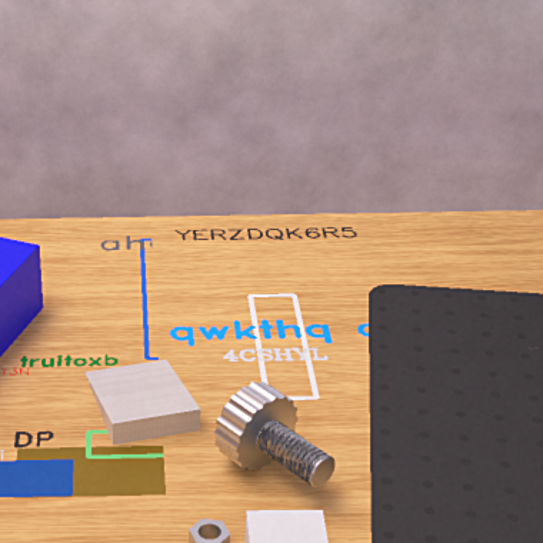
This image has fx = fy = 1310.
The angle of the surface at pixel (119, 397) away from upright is 78°.
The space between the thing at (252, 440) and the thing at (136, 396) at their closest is 3.1 centimeters.
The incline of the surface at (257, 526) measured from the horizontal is 0°.
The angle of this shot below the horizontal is 31°.
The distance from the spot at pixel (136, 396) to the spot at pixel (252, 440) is 9.2 centimeters.
